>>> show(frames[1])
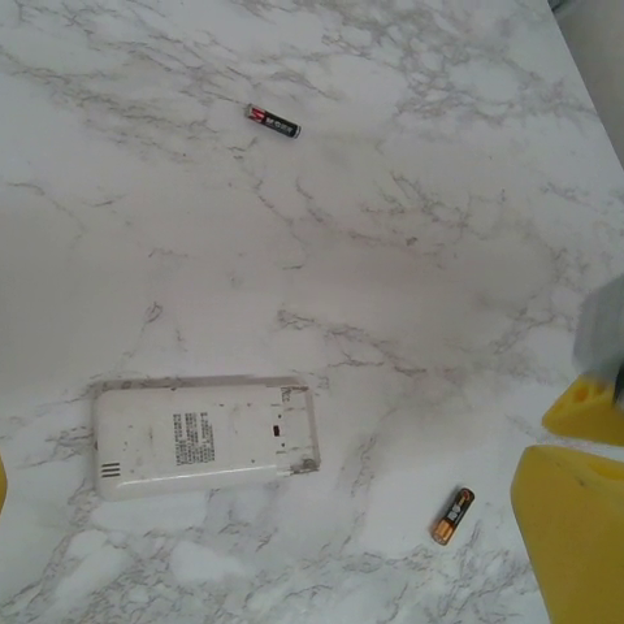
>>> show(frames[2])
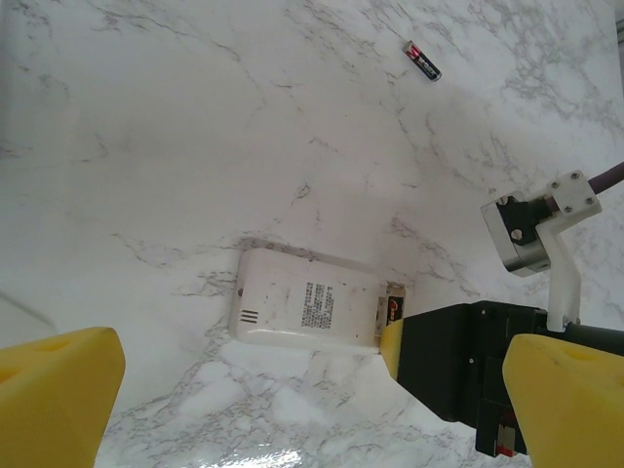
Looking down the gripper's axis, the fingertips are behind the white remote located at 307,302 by 10.5 cm.
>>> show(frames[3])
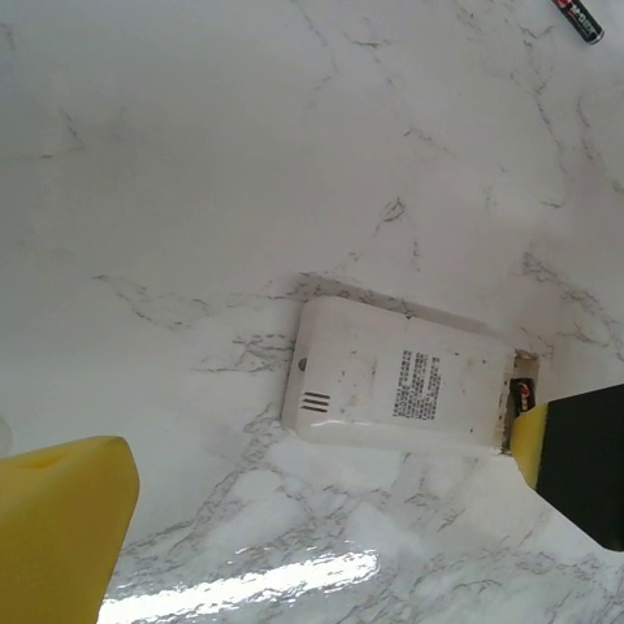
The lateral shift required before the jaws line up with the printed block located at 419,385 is 1.0 cm to the right.
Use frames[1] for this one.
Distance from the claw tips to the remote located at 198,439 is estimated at 17.2 cm.
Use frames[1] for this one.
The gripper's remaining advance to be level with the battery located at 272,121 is 32.0 cm.
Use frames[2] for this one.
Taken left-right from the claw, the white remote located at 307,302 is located 0.5 cm to the left.
